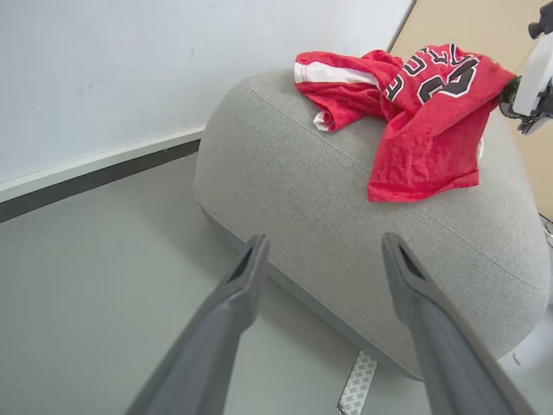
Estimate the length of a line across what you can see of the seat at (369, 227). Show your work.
Actual size ≈ 56.6 cm
Endpoints: (193, 188), (549, 267)
Size in pixels = √((549 - 193)² + (267 - 188)²) = 365 px
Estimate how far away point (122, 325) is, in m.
0.42
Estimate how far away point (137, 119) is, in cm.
54.6
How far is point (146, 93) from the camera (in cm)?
53.0
